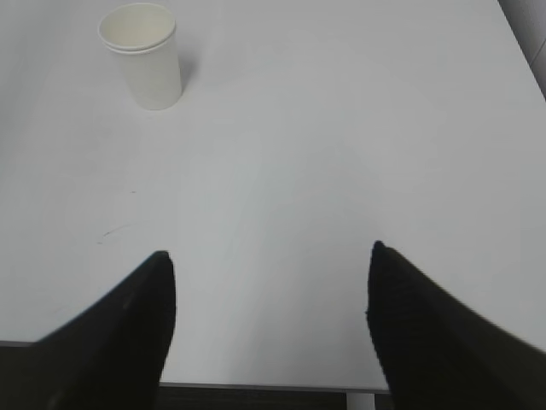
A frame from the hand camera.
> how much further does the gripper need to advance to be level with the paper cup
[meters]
0.369
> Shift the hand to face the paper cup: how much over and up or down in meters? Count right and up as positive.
-0.131, 0.041
